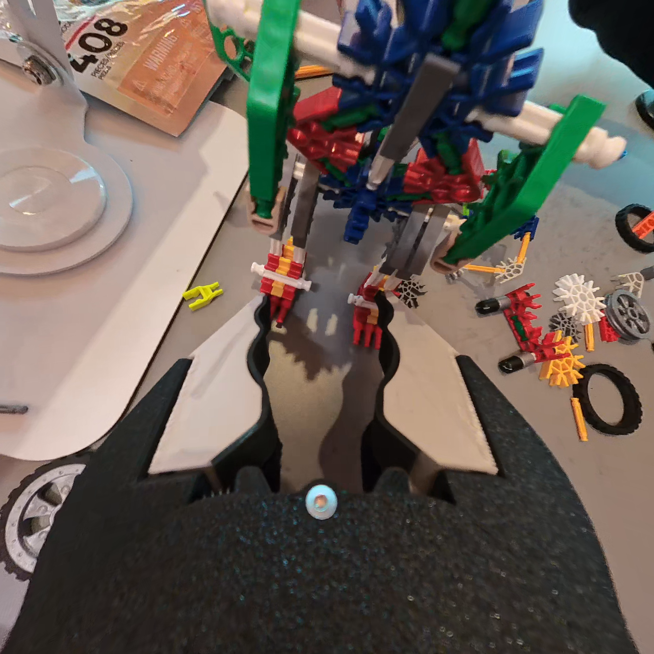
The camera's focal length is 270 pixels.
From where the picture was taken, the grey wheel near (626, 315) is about 19.8 centimeters away.
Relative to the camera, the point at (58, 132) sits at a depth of 15.6 centimeters.
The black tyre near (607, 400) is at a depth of 18.3 centimeters.
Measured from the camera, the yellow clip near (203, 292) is 14.9 centimeters away.
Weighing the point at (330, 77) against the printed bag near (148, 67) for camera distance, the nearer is the printed bag near (148, 67).
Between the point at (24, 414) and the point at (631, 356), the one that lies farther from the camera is the point at (631, 356).
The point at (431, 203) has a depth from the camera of 9.4 centimeters.
